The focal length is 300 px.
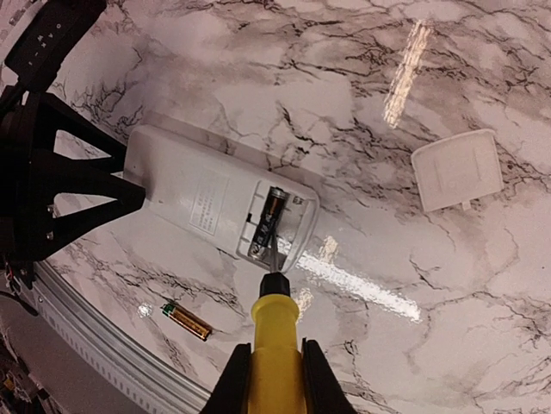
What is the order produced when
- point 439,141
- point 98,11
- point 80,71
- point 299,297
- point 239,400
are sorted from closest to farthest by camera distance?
point 239,400 → point 98,11 → point 439,141 → point 299,297 → point 80,71

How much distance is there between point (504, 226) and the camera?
13.0cm

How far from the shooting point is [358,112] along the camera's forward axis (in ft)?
0.483

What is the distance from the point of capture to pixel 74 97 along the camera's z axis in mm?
219

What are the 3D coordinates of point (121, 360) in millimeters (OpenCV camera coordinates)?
(-170, 180, 282)

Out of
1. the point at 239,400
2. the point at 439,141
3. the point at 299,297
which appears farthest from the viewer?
the point at 299,297

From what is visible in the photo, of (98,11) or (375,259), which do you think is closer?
(98,11)

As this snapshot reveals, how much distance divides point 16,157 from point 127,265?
0.151m

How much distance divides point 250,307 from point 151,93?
16.6 cm

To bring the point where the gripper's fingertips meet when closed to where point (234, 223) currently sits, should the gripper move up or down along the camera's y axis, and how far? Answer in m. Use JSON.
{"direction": "up", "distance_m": 0.040}

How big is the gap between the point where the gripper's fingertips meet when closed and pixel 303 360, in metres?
0.015

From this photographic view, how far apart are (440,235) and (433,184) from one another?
0.030 metres

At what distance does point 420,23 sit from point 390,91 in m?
0.044

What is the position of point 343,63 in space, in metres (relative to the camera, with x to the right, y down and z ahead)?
(0.040, -0.075, 0.143)

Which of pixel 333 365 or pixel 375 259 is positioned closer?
pixel 375 259

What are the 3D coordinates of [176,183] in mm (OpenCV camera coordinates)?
(-56, -13, 174)

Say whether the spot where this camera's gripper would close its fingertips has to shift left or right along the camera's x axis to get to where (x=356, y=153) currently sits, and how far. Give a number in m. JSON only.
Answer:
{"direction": "right", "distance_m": 0.045}

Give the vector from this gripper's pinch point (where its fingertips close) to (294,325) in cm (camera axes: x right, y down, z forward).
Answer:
(0.7, -0.8, 0.7)

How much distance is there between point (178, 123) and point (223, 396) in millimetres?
167

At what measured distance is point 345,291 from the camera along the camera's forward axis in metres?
0.172

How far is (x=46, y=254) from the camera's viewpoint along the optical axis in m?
0.135

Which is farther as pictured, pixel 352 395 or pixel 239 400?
pixel 352 395

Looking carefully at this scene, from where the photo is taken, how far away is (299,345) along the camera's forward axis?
0.190 meters

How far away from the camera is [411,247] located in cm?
15.2

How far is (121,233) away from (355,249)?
7.26 inches

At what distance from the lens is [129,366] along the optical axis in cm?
27.9

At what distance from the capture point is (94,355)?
1.005 ft
